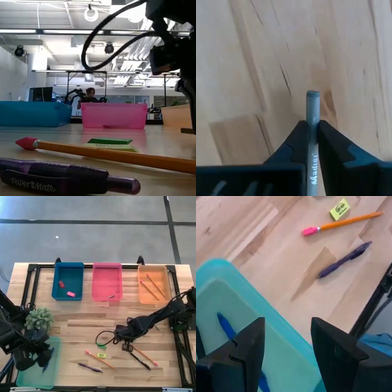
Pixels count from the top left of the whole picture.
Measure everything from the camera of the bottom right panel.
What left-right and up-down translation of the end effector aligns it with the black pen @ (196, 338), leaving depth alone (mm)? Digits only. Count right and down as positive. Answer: -113, +75
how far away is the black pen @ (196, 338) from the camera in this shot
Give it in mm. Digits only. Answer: 227
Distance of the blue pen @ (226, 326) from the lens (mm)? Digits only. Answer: 240
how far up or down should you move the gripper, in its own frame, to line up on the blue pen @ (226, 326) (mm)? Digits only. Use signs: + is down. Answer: +67
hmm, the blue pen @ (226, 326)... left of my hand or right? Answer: left
